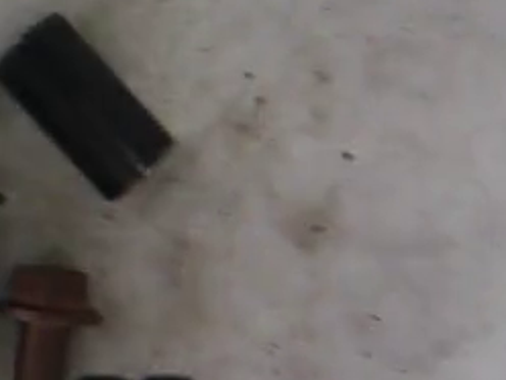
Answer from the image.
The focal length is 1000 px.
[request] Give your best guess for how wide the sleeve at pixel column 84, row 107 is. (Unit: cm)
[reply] about 1.7 cm
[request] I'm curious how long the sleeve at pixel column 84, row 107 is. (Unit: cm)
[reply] about 3.5 cm
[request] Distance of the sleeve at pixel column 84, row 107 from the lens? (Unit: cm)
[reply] about 18.6 cm
